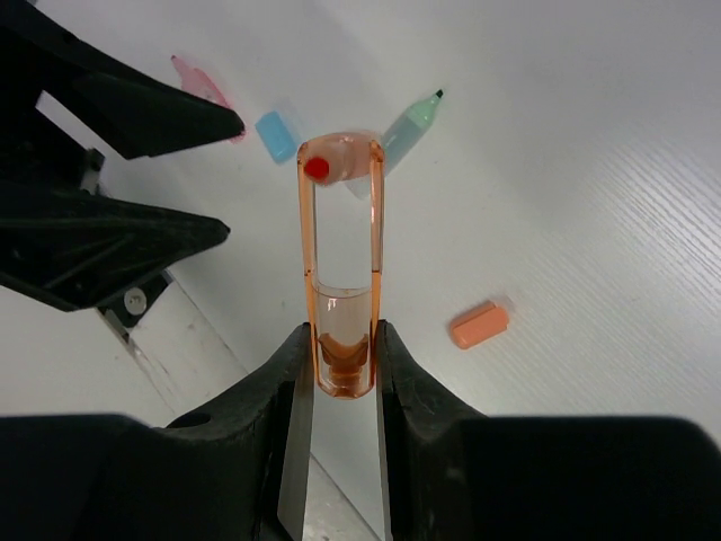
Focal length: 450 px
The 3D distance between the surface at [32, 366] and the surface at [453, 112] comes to 22.3 inches.
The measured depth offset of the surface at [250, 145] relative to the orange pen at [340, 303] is 10.3 inches.
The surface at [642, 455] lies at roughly 1.3 inches from the camera.
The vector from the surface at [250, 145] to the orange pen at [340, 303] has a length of 12.1 inches.
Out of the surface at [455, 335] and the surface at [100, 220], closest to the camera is the surface at [100, 220].
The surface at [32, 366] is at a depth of 21.2 inches.
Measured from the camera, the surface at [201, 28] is 16.5 inches away.
